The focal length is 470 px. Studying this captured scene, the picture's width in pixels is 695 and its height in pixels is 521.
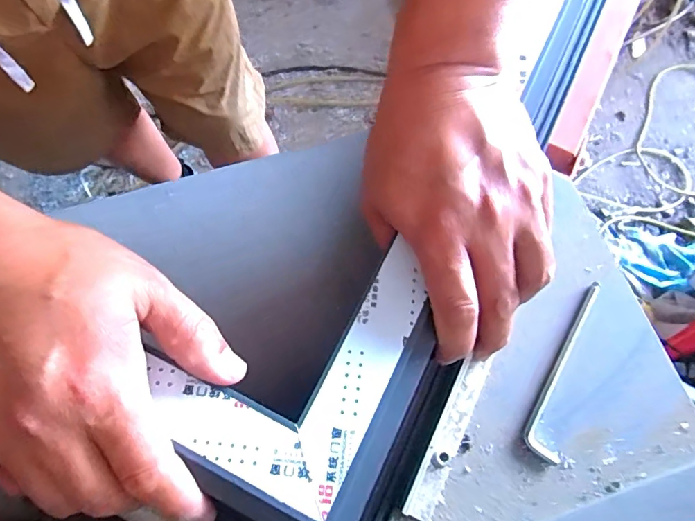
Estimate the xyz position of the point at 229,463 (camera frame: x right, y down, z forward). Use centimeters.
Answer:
(-5.9, 10.1, 23.3)

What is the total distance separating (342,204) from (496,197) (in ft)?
0.345

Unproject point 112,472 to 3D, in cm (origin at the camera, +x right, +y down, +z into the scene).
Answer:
(-10.8, 9.7, 21.4)

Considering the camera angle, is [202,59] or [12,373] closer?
[12,373]

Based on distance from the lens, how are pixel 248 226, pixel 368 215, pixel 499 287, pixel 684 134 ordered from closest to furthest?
pixel 499 287 → pixel 368 215 → pixel 248 226 → pixel 684 134

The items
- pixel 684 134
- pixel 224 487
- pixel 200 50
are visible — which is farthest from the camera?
pixel 684 134

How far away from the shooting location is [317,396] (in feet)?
0.814

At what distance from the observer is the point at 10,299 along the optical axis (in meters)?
0.203

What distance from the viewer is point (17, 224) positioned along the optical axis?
219 mm

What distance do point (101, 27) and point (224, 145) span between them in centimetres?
25.3

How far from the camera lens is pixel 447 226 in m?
0.246

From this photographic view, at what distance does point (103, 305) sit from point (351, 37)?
4.552ft

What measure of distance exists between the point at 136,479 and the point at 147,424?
0.078ft

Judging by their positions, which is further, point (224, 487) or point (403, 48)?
point (403, 48)

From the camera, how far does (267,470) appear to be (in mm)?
233

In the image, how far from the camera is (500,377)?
12.39 inches

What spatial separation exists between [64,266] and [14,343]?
0.038 meters

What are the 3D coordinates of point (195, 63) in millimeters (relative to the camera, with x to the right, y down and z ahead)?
(-192, -248, 589)

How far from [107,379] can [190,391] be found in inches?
1.85

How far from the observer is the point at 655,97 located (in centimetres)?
135.8

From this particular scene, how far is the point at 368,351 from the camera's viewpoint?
256 mm

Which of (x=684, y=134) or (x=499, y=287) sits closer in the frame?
(x=499, y=287)

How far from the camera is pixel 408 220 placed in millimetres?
260
